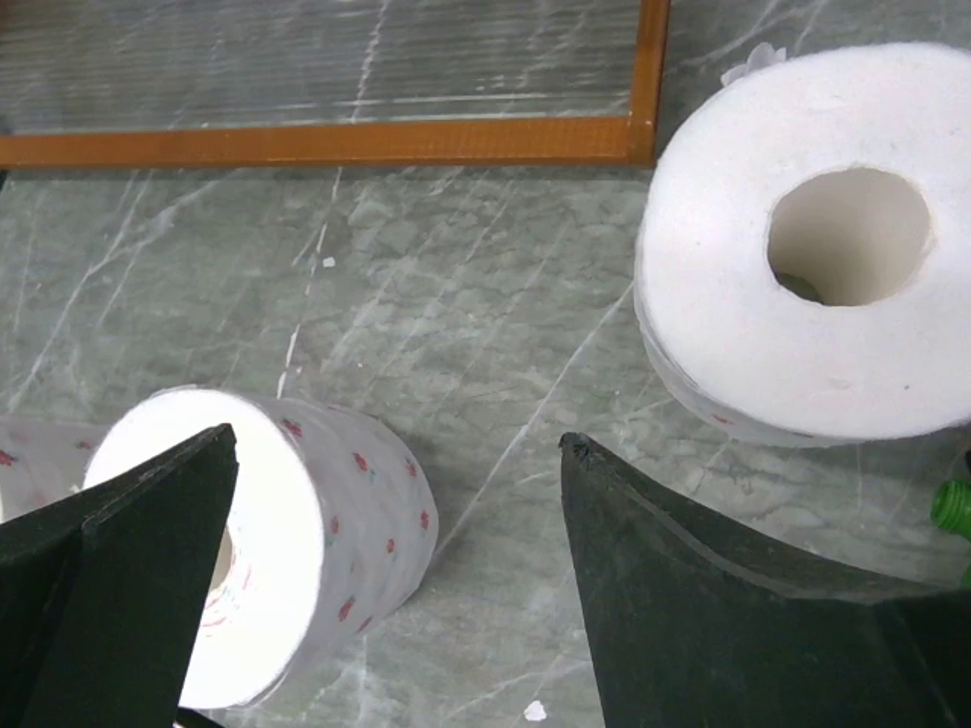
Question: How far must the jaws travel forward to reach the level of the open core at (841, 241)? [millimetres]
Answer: about 78 millimetres

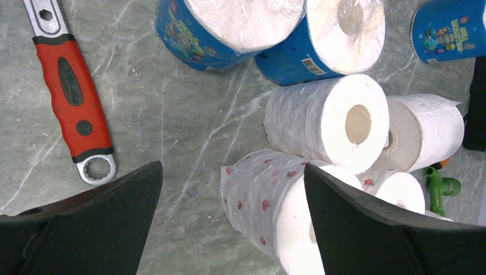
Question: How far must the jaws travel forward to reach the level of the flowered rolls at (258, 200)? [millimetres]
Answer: about 20 millimetres

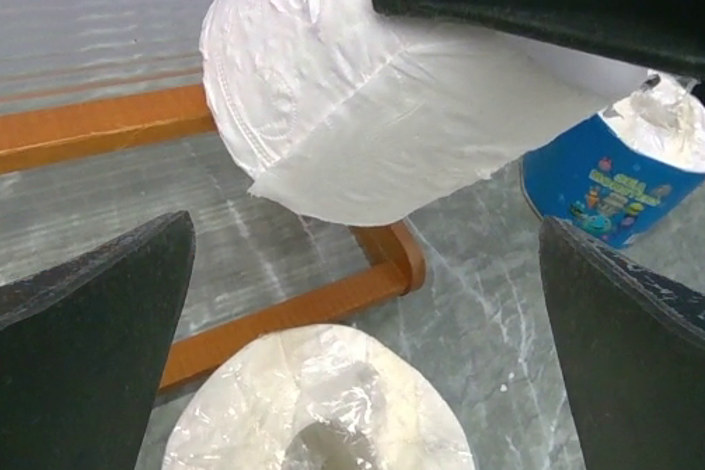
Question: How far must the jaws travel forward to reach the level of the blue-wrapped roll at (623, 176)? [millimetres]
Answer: about 167 millimetres

